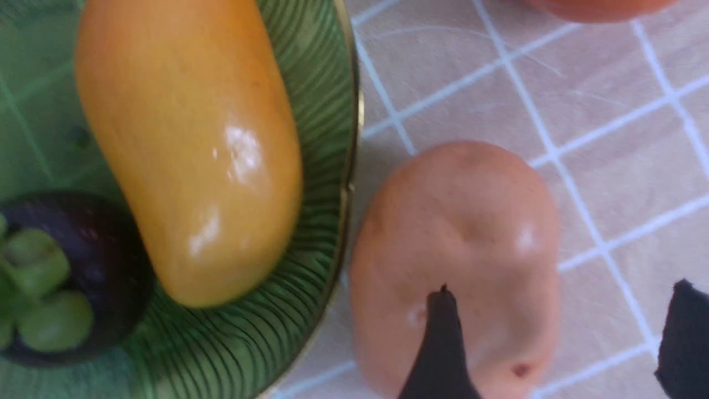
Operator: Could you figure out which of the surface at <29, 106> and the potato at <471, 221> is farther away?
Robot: The surface at <29, 106>, I'd say.
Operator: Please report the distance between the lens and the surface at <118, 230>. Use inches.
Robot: Somewhere near 7.2 in.
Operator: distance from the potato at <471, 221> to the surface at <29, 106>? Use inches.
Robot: It comes to 7.7 in.
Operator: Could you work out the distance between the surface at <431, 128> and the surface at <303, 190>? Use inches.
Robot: Around 2.3 in.
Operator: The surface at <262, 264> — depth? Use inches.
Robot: I'd say 6.9 in.
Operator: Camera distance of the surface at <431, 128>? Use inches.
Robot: It's roughly 8.0 in from the lens.
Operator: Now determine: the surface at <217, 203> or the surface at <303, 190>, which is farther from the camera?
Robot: The surface at <303, 190> is the more distant one.
